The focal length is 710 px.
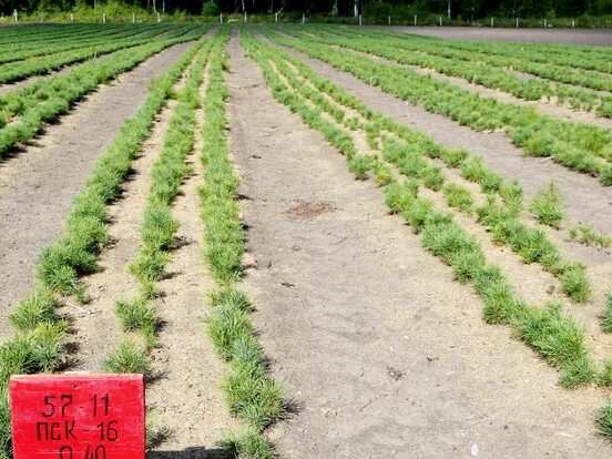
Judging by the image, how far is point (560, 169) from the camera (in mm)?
12296

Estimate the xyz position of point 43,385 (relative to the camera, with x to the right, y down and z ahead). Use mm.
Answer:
(-1280, 761, 3478)

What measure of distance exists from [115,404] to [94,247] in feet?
15.7

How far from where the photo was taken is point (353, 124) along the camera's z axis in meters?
15.7

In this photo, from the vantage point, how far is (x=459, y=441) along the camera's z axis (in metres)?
4.80

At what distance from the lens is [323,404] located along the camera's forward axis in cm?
522

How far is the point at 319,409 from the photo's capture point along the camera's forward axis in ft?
16.9

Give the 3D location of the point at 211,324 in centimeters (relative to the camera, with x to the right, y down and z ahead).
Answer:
(-82, 82, 615)

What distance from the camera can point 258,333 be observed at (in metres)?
6.26

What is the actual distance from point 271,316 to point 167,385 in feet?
4.79

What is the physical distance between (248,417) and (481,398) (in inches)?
69.0

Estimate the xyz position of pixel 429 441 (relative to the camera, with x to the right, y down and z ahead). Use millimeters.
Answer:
(839, 1441, 4796)

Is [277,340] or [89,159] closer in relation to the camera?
[277,340]

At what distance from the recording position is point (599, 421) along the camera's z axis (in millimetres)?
4919

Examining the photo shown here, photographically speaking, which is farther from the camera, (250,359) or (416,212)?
(416,212)

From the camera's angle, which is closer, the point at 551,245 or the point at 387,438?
the point at 387,438

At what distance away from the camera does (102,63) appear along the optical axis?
26.5m

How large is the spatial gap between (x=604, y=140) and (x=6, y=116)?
12197mm

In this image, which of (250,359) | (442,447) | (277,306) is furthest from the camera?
(277,306)

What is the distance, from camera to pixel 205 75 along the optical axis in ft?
81.2

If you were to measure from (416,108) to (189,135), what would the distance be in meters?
7.05

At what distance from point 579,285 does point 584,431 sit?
7.72ft

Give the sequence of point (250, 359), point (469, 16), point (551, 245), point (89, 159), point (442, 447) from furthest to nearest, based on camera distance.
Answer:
point (469, 16) > point (89, 159) > point (551, 245) > point (250, 359) > point (442, 447)
